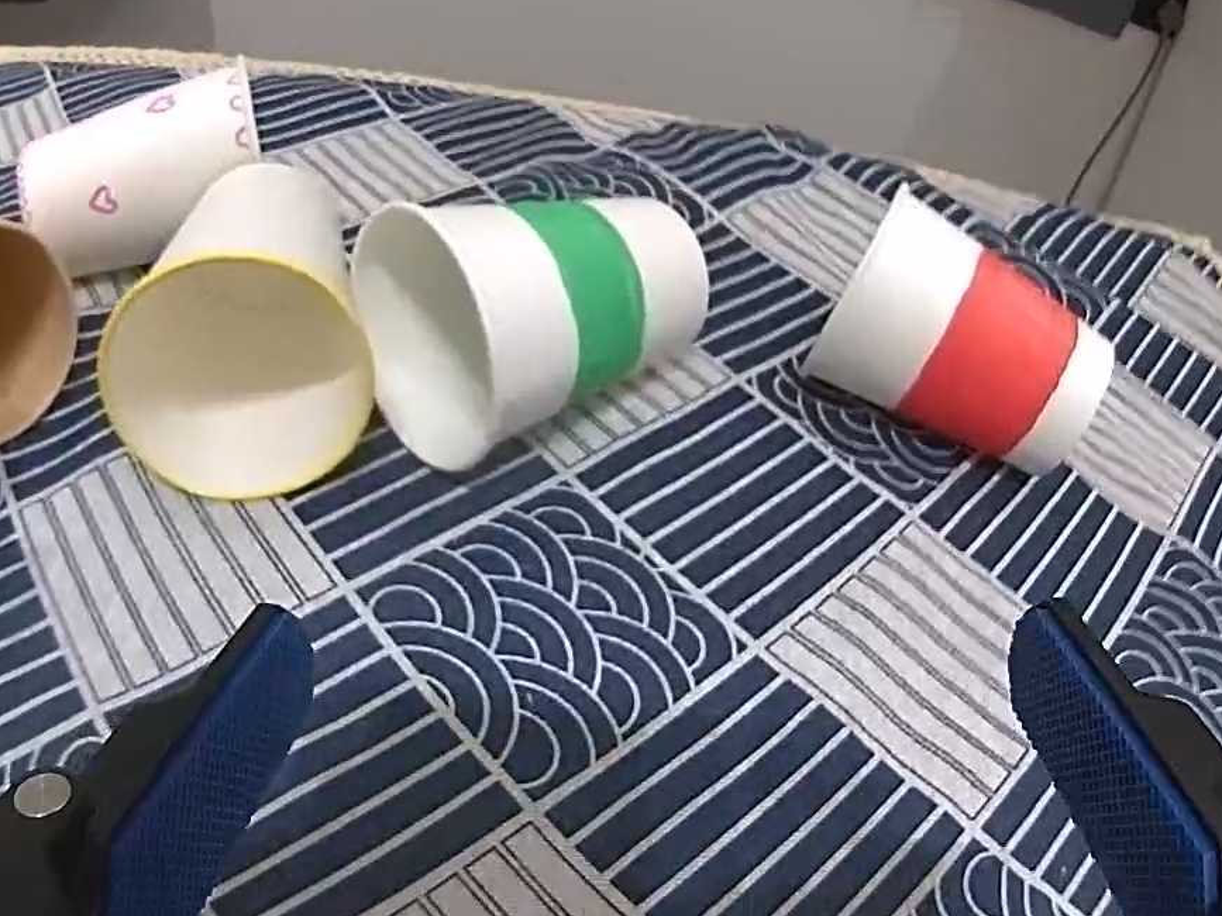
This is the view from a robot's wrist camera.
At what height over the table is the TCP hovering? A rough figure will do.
The fingertips are 8 centimeters off the table.

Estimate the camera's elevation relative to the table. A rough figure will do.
The camera is 19 centimeters above the table.

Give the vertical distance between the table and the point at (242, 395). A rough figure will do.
The point at (242, 395) is 2 centimeters above the table.

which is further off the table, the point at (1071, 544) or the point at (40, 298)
Of the point at (1071, 544) and the point at (40, 298), the point at (40, 298) is higher.

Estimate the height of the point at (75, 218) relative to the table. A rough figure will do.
Relative to the table, the height of the point at (75, 218) is 4 centimeters.

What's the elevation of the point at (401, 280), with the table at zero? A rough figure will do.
Relative to the table, the height of the point at (401, 280) is 4 centimeters.

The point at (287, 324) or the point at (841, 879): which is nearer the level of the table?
Of the point at (287, 324) and the point at (841, 879), the point at (841, 879) is lower.

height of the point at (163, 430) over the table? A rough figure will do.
Measured up from the table, the point at (163, 430) is at 2 centimeters.

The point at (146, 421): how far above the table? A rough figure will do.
Measured up from the table, the point at (146, 421) is at 2 centimeters.

